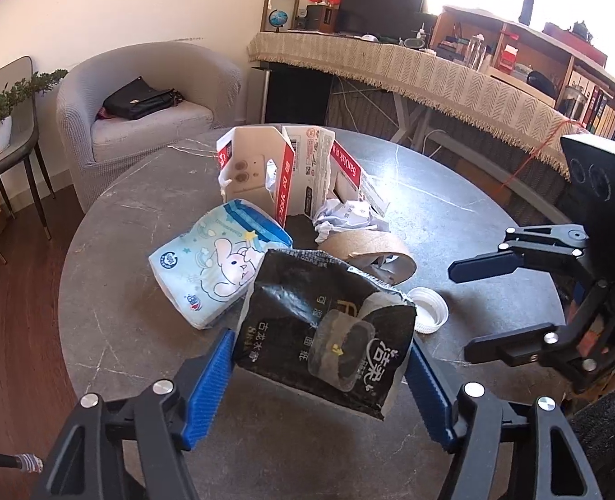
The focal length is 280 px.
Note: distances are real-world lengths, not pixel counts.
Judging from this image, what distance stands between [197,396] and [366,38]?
4.178ft

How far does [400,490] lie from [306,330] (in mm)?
92

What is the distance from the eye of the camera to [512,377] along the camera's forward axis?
5.26 inches

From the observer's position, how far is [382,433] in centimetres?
10.9

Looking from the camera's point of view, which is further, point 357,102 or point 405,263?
point 357,102

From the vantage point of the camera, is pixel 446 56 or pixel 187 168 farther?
pixel 446 56

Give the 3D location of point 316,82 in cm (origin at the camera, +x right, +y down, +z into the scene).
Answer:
(4.9, -101.3, 145.9)

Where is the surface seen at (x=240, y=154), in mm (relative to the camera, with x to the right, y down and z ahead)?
(-45, -64, 175)

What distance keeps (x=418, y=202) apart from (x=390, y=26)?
142.1cm

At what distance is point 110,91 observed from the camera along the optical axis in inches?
34.65

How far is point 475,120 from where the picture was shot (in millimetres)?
666

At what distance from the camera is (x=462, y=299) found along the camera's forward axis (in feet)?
0.597

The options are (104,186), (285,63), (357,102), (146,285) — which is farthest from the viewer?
(357,102)

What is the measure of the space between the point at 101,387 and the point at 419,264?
0.750ft

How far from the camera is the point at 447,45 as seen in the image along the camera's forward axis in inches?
31.25

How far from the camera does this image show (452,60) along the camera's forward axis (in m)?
0.808

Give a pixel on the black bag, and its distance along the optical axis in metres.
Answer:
(326, 327), 0.102 metres

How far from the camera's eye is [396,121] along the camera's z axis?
134.3cm

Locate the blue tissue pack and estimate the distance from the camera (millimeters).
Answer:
(211, 268), 148 millimeters
